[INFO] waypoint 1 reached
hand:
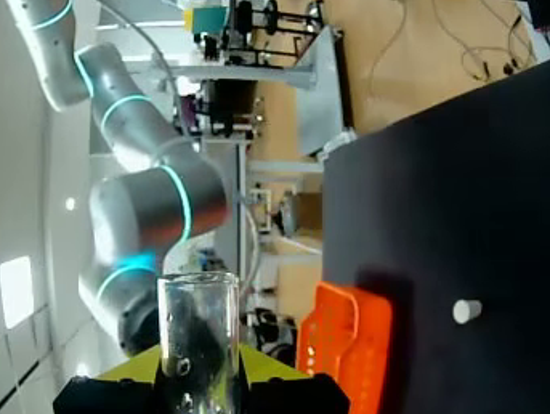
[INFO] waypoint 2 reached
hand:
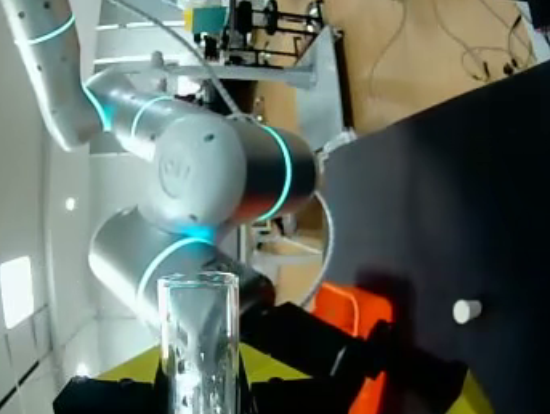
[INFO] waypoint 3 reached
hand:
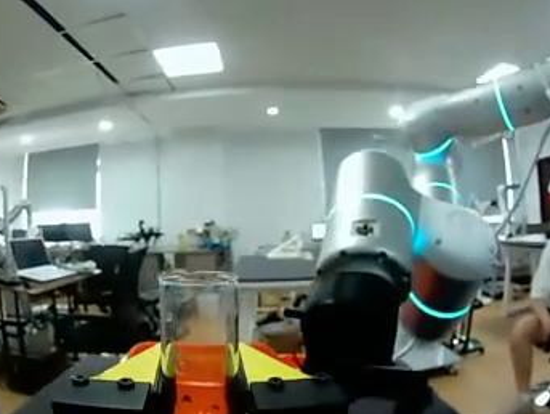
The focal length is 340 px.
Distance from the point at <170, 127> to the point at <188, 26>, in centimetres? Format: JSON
{"answer_cm": 259}
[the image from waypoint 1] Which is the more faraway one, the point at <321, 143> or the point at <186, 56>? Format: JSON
{"answer": "point at <186, 56>"}
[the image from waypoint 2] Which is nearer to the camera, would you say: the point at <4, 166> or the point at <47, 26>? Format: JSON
{"answer": "point at <47, 26>"}
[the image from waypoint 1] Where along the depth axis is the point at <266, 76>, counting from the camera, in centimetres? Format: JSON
{"answer_cm": 226}
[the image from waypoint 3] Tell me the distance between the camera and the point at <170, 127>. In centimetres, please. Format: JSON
{"answer_cm": 482}
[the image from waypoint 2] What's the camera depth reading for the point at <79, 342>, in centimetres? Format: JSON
{"answer_cm": 380}
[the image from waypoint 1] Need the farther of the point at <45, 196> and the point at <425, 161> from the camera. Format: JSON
{"answer": "point at <45, 196>"}
